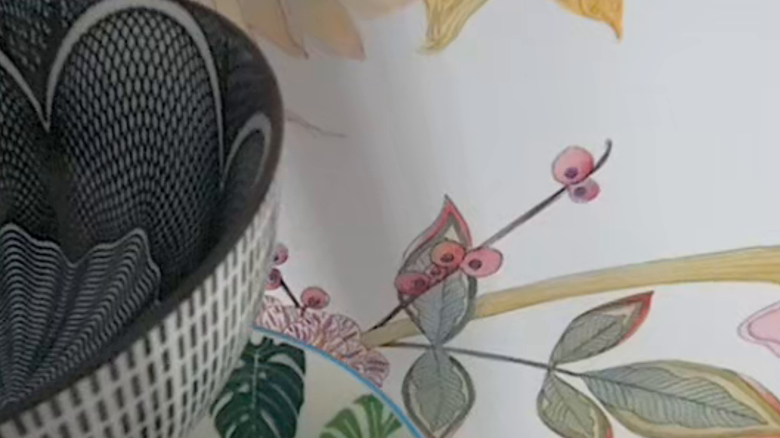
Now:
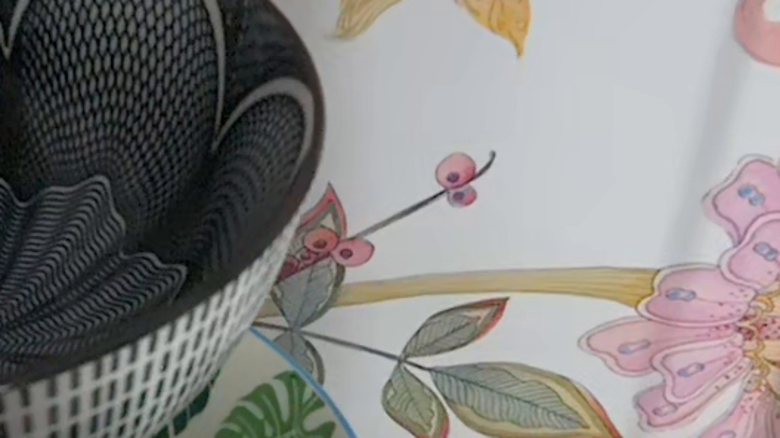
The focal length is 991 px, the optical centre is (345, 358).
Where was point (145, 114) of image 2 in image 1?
[174, 144]
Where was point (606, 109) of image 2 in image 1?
[723, 78]
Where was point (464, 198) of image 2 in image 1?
[586, 192]
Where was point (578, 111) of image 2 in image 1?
[692, 85]
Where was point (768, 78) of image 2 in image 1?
out of view
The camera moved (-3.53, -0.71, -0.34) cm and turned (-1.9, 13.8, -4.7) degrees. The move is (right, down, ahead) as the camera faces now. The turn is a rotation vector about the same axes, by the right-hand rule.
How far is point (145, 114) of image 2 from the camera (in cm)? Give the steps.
Same point in image 1: (174, 144)
Lens distortion: small, but non-square pixels can throw off triangulation
Estimated depth ~ 16.9 cm
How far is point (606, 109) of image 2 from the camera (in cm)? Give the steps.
Same point in image 1: (723, 78)
Lens distortion: small, but non-square pixels can throw off triangulation
Estimated depth ~ 29.8 cm
